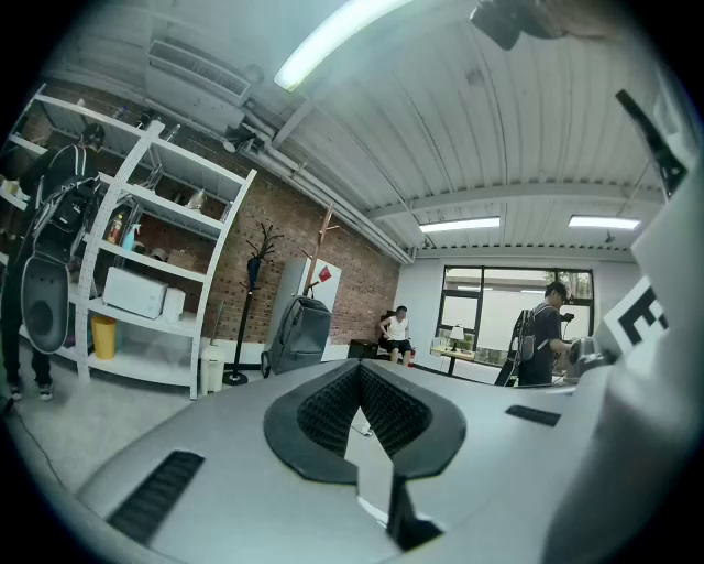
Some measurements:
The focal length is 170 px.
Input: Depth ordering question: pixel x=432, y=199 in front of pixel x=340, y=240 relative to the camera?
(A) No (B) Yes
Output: B
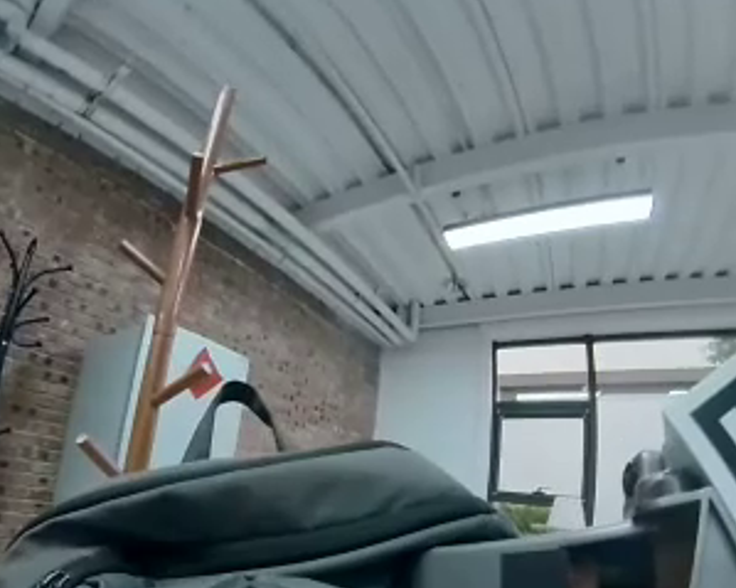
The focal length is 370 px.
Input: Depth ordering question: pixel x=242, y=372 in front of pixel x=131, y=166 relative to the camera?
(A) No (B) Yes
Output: B
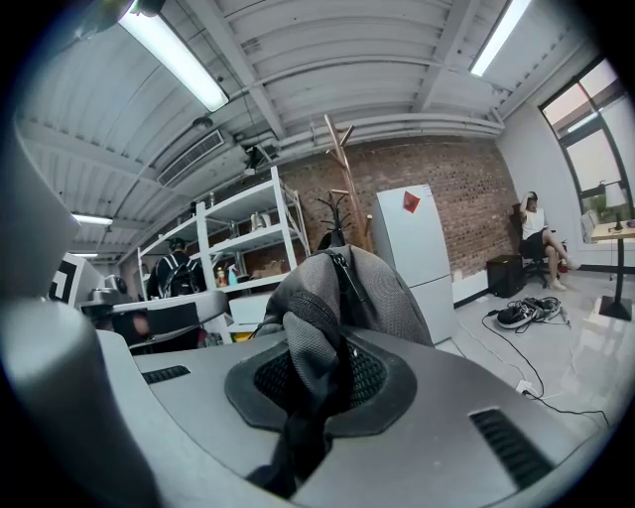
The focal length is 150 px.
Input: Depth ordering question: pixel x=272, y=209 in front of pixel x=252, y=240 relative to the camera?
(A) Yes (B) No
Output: B
